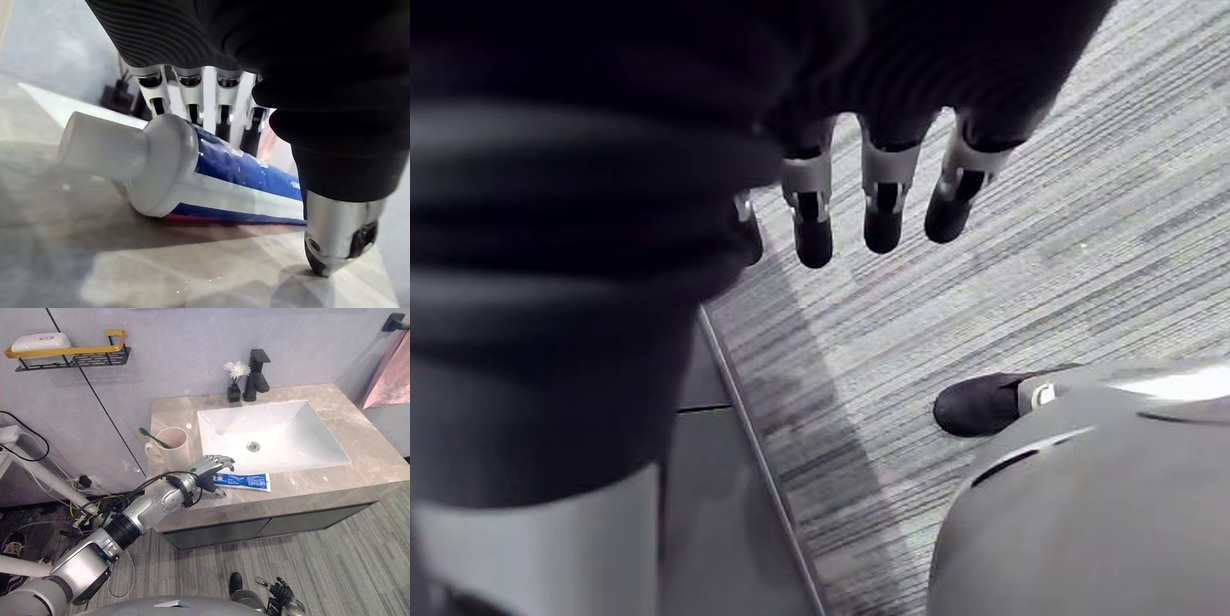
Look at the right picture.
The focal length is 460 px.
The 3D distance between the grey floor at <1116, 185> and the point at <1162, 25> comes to 8.1 inches.
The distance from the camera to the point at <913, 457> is 24.7 inches.
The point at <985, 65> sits 3.2 inches from the camera.
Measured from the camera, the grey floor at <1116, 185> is 23.1 inches away.
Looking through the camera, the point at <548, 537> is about 2.4 inches away.
